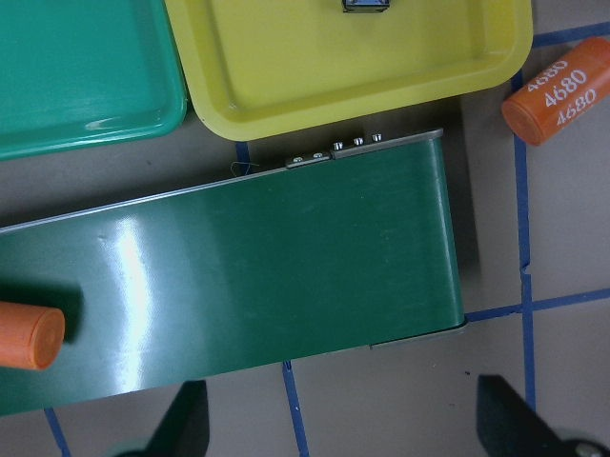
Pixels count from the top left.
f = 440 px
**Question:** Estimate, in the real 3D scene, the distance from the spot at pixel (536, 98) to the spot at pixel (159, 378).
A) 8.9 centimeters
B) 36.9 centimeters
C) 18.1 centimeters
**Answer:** B) 36.9 centimeters

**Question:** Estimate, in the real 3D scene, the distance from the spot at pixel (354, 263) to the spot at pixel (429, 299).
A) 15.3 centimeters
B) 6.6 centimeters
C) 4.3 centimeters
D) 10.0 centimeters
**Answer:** B) 6.6 centimeters

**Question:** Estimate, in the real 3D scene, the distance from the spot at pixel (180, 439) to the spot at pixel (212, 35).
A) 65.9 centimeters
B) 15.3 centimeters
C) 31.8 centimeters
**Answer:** C) 31.8 centimeters

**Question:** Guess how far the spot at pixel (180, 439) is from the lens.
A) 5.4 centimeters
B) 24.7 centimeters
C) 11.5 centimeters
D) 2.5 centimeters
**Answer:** C) 11.5 centimeters

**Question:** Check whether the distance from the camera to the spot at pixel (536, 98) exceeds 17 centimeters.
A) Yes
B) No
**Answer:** A) Yes

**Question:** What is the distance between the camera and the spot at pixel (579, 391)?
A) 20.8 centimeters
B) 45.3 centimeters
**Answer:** B) 45.3 centimeters

